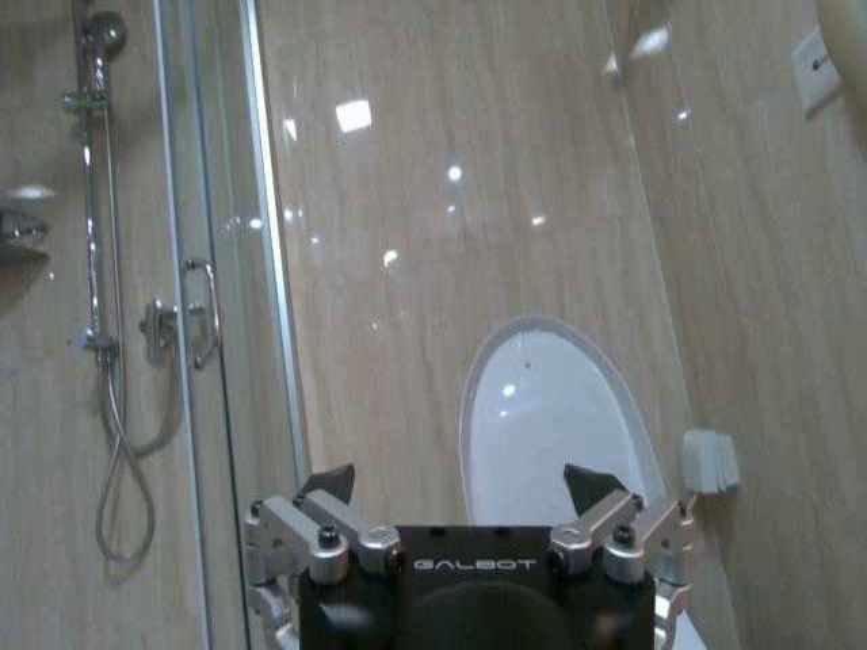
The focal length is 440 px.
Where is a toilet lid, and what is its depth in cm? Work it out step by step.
Pixel: (546, 405)
Edge pixels: (460, 441), (631, 398)
Span in pixels = √((631 − 460)² + (441 − 398)²) = 176 px
Physical span ≈ 37.0 cm
Depth = focal length × physical span / span in pixels = 440 × 37.0 / 176 = 92.5 cm
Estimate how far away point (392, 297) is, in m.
1.260
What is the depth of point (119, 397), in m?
1.194
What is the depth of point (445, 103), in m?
1.338
